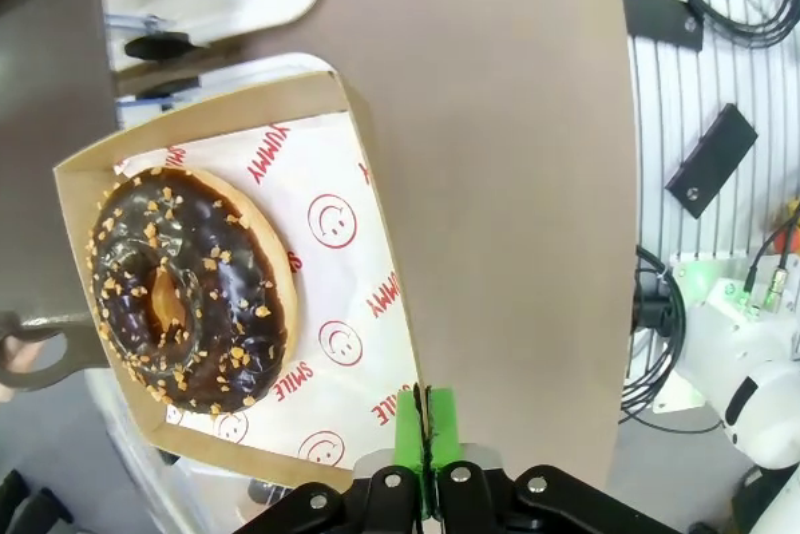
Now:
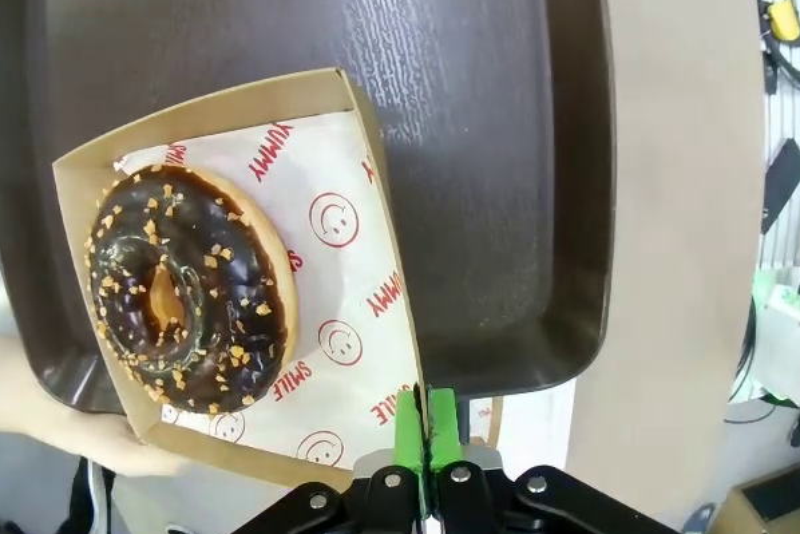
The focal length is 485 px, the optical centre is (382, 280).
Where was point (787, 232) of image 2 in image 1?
[733, 215]
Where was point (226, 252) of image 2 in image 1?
moved
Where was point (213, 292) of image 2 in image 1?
moved
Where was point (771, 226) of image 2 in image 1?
[706, 209]
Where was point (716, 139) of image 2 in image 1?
[550, 112]
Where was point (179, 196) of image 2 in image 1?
moved
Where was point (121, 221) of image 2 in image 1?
moved
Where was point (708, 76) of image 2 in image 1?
[533, 40]
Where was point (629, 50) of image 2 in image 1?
[419, 29]
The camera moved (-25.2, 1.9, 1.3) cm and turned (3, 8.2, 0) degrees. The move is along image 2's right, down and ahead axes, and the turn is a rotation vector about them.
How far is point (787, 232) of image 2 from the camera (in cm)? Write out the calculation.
In image 1: (733, 215)
Lens distortion: too large to triangulate
Depth by eye ≈ 57.1 cm
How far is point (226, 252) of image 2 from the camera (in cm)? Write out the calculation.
In image 1: it moved, so can't triangulate
Depth by eye ≈ 13.8 cm
